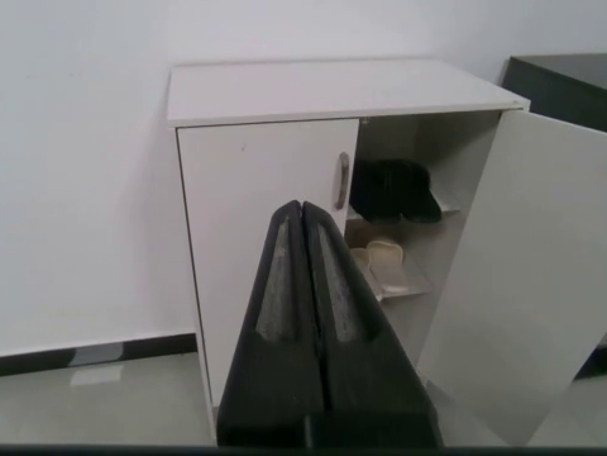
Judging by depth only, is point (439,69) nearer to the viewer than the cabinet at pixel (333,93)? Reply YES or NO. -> NO
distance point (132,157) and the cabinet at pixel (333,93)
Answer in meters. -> It comes to 0.432 m.
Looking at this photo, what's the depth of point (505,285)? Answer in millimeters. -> 765 mm, roughly.
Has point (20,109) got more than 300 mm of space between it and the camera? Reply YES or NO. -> YES
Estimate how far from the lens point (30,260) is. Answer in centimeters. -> It's roughly 87.8 cm from the lens.
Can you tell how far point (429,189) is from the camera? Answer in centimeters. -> That's 81.3 cm.
